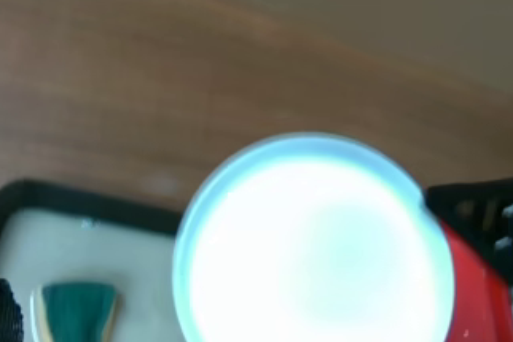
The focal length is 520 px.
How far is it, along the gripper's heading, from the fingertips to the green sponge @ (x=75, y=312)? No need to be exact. 7 in
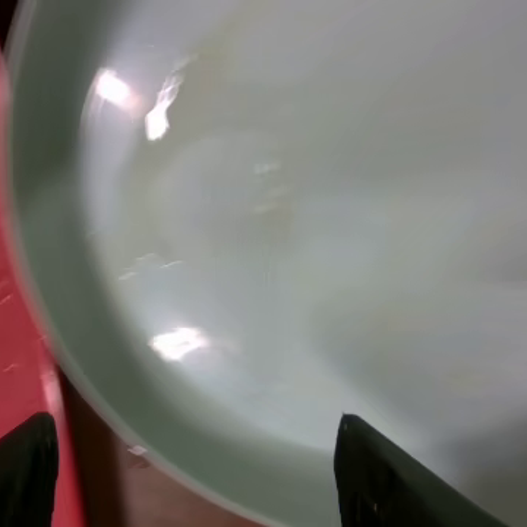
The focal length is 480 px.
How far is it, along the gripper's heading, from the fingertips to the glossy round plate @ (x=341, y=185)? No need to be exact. 2 in
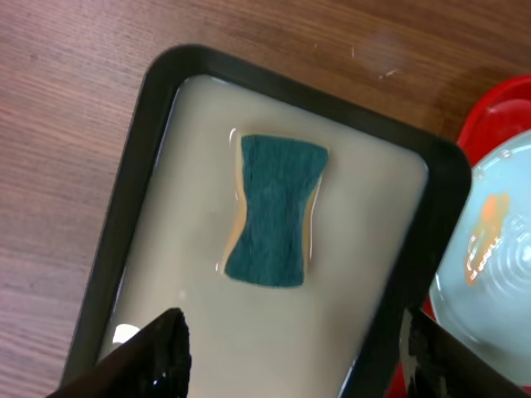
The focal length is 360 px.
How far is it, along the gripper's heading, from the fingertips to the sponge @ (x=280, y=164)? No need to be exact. 5 in
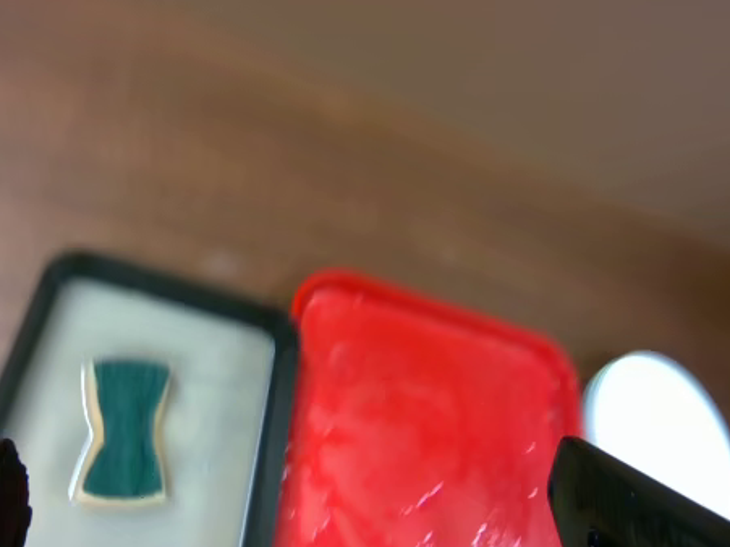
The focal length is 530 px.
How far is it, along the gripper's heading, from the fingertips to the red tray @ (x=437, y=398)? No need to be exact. 12 in
